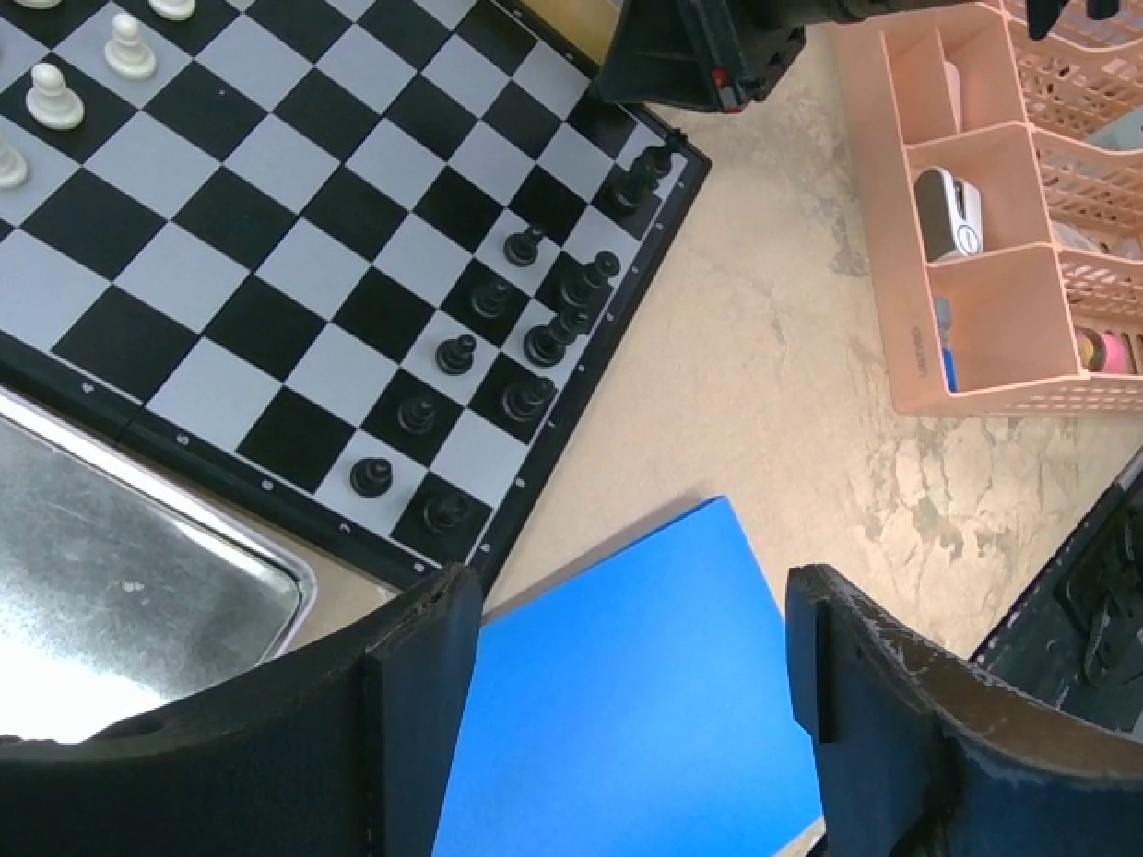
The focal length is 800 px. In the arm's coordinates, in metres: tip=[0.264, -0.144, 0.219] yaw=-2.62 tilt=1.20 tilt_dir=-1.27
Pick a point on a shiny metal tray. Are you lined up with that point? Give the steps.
Shiny metal tray: at (89, 598)
Where the gripper would land if it went straight down: (418, 645)
Offset right in the image ≈ -0.109 m
Offset up in the image ≈ 0.011 m
Image right, in the arm's axes = (cos(yaw), sin(yaw)) = (cos(-2.62), sin(-2.62)) = (-0.867, -0.498)
Image up, in the arm's axes = (-sin(yaw), cos(yaw)) = (0.498, -0.867)
Move = offset right * image right + offset up * image up = -0.109 * (-0.867, -0.498) + 0.011 * (0.498, -0.867) = (0.100, 0.045) m
Target = tip + move = (0.264, -0.144) + (0.100, 0.045) = (0.364, -0.099) m
Length of the move = sqrt(0.100^2 + 0.045^2) = 0.110 m
Lined up (within 0.02 m)? 0.110 >= 0.02, so no
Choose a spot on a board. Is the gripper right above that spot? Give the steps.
Board: at (225, 268)
Where the gripper would land if it went straight down: (418, 645)
Offset right in the image ≈ -0.088 m
Offset up in the image ≈ 0.135 m
Image right, in the arm's axes = (cos(yaw), sin(yaw)) = (cos(-2.62), sin(-2.62)) = (-0.867, -0.498)
Image up, in the arm's axes = (-sin(yaw), cos(yaw)) = (0.498, -0.867)
Move = offset right * image right + offset up * image up = -0.088 * (-0.867, -0.498) + 0.135 * (0.498, -0.867) = (0.144, -0.073) m
Target = tip + move = (0.264, -0.144) + (0.144, -0.073) = (0.408, -0.217) m
Length of the move = sqrt(0.144^2 + (-0.073)^2) = 0.161 m
Lined up (within 0.02 m)? 0.161 >= 0.02, so no
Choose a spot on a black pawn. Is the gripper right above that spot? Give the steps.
Black pawn: at (371, 470)
Where the gripper would land if it went straight down: (418, 645)
Offset right in the image ≈ -0.027 m
Offset up in the image ≈ 0.064 m
Image right, in the arm's axes = (cos(yaw), sin(yaw)) = (cos(-2.62), sin(-2.62)) = (-0.867, -0.498)
Image up, in the arm's axes = (-sin(yaw), cos(yaw)) = (0.498, -0.867)
Move = offset right * image right + offset up * image up = -0.027 * (-0.867, -0.498) + 0.064 * (0.498, -0.867) = (0.055, -0.042) m
Target = tip + move = (0.264, -0.144) + (0.055, -0.042) = (0.319, -0.186) m
Length of the move = sqrt(0.055^2 + (-0.042)^2) = 0.069 m
Lined up (within 0.02 m)? 0.069 >= 0.02, so no
